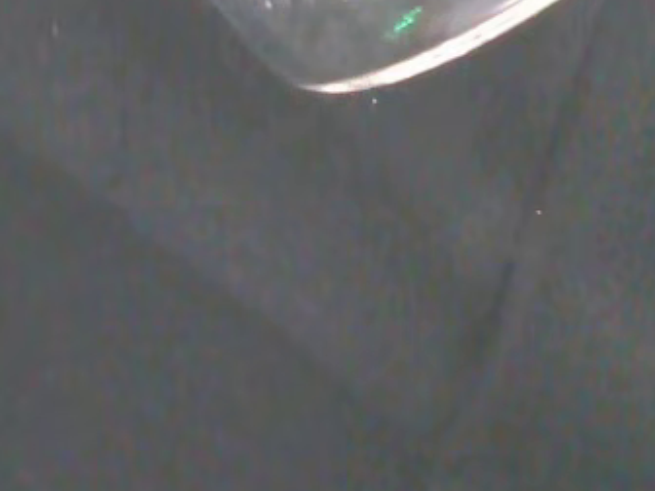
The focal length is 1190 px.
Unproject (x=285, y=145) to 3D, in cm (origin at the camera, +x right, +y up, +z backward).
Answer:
(-1.1, 2.6, -30.9)

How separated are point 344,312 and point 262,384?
3.1 cm

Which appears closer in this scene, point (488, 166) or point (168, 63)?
point (168, 63)

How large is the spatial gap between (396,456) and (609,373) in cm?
8.3

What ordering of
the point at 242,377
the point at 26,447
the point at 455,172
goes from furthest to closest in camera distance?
the point at 455,172
the point at 242,377
the point at 26,447

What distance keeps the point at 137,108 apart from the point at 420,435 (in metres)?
0.117

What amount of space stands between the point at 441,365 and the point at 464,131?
0.221 feet

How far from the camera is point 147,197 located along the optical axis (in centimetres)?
28.4

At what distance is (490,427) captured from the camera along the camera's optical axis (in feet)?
1.113

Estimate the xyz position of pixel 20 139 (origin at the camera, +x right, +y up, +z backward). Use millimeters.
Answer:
(-70, 24, -267)

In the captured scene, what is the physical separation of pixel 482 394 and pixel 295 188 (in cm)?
8.1

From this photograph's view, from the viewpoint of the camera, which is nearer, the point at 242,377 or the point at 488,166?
the point at 242,377

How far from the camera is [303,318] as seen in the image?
1.007 feet

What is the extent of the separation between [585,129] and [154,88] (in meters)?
0.148

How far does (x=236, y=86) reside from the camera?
302 mm

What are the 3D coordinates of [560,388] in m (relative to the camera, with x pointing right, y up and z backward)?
(0.067, -0.041, -0.356)

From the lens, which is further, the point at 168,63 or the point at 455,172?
the point at 455,172

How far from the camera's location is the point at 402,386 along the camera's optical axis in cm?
32.3

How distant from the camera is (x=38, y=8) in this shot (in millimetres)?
272

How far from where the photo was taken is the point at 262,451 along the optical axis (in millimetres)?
297

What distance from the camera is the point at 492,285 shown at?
1.132 feet

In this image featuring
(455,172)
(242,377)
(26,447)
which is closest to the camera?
(26,447)

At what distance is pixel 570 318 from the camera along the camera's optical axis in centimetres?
36.1
